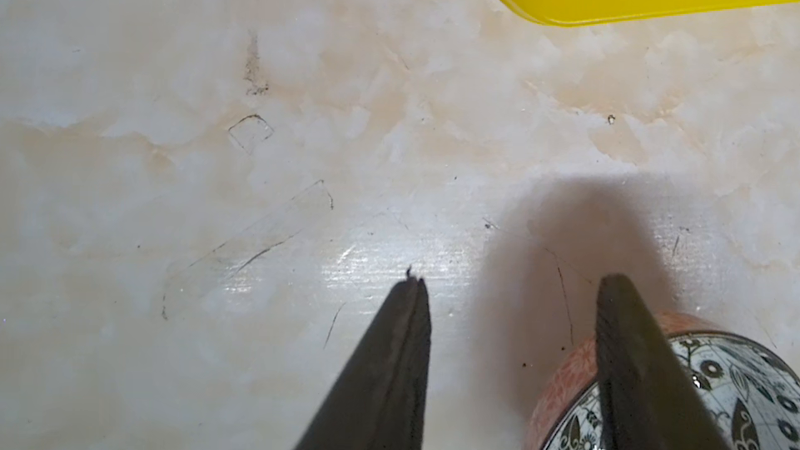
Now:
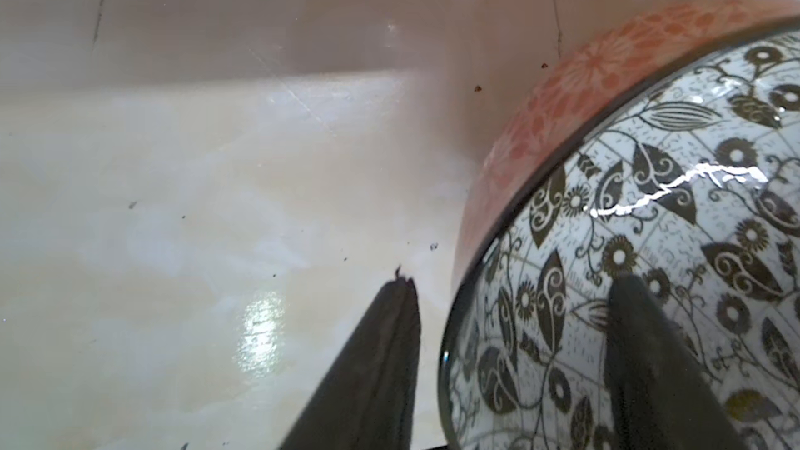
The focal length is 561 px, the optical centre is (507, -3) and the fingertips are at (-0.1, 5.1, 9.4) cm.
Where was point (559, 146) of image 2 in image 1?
[571, 403]
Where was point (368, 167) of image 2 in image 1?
[458, 421]
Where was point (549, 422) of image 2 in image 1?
out of view
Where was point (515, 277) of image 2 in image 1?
out of view
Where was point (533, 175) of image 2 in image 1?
[558, 421]
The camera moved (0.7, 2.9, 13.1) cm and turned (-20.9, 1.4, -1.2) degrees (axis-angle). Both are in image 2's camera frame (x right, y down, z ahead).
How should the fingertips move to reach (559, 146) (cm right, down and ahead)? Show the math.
Match in image 1: (571, 403)
Lens distortion: small, but non-square pixels can throw off triangulation
Depth by eye ~ 8.1 cm
Right of the camera ~ 0.8 cm
Down from the camera ~ 2.0 cm
From the fingertips = (right, down, depth) - fingertips = (0.8, 2.0, 8.1) - (-0.1, 5.1, 9.4) = (0.9, -3.1, -1.3) cm
If I closed now, would that point be between the fingertips? no
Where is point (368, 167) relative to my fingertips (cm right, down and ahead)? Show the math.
Match in image 1: (458, 421)
Lens distortion: small
Corrected for the turn = (458, 421) rotated by (20.9, -1.4, 1.2) degrees = (448, 159)
Shift in x = 448 - 368 = 80 px
Pixels from centre = 448 - 507 = -59 px
Depth = (focal length * move right - pixels from centre * move ahead) / shift = (561 * 0.7 - (-59) * 13.1) / 80 = (392.7 - (-772.9)) / 80 = 1165.6 / 80 = 14.6 cm
Right of the camera ~ -3.6 cm
Down from the camera ~ 4.1 cm
From the fingertips = (right, down, depth) - fingertips = (-3.6, 4.1, 14.6) - (-0.1, 5.1, 9.4) = (-3.5, -1.0, 5.2) cm
If I closed now, would that point be between the fingertips? no
